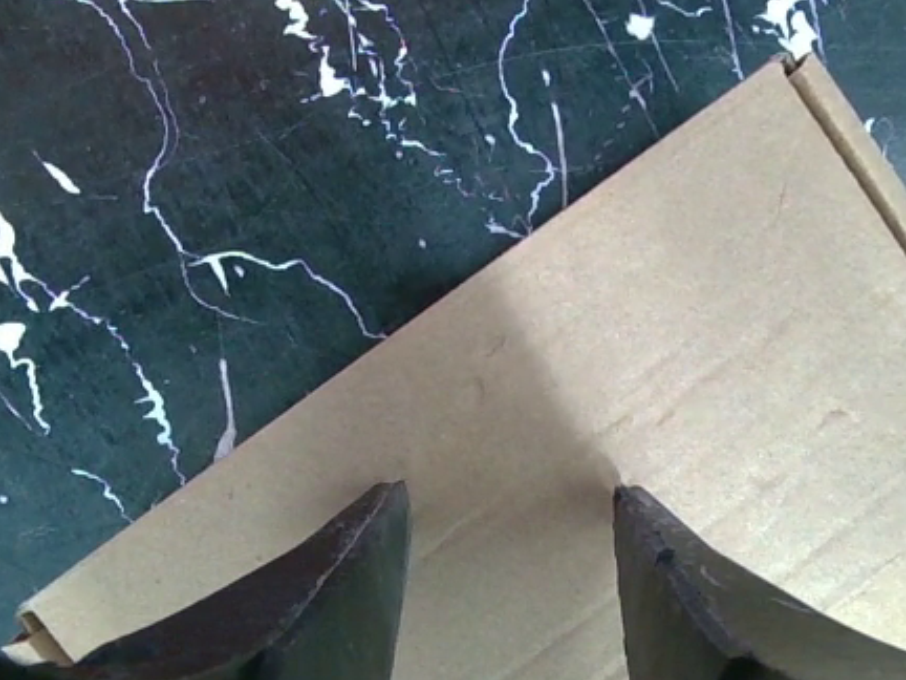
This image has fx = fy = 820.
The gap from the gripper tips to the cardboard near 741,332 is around 5 centimeters.
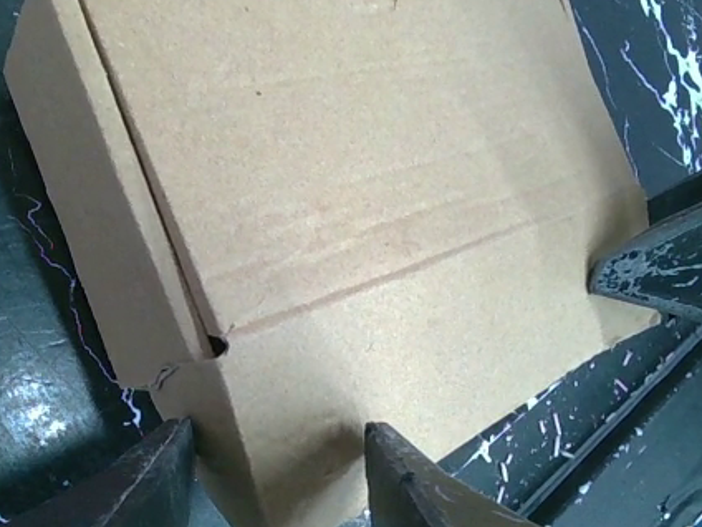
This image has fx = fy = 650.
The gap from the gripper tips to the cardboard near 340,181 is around 6 centimeters.
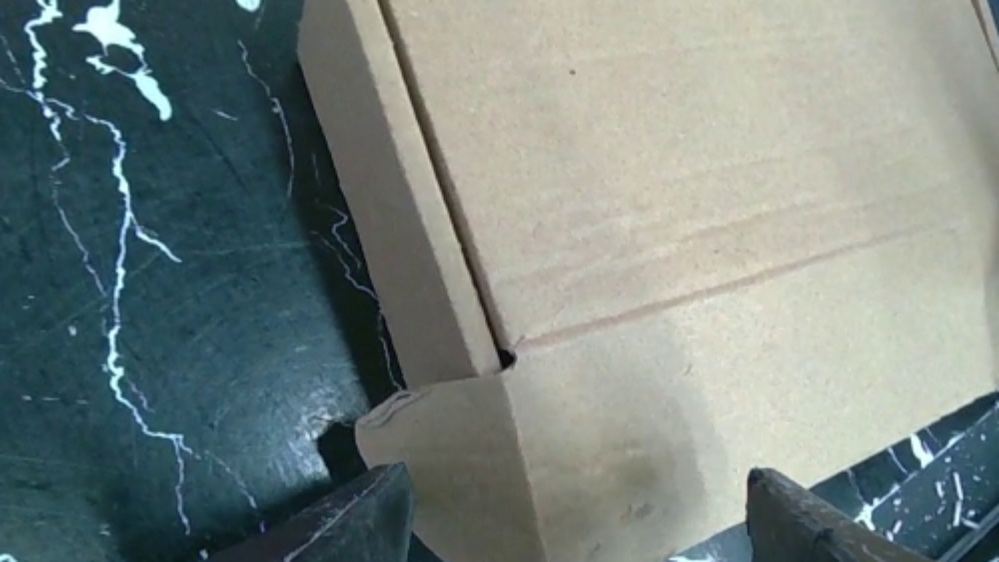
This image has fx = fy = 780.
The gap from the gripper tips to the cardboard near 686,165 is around 7 centimeters.
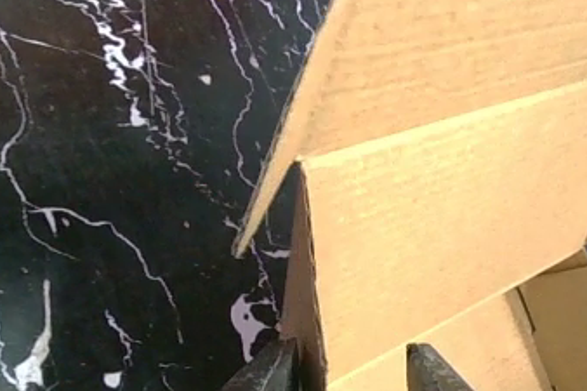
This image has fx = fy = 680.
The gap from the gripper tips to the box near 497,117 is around 8 centimeters.
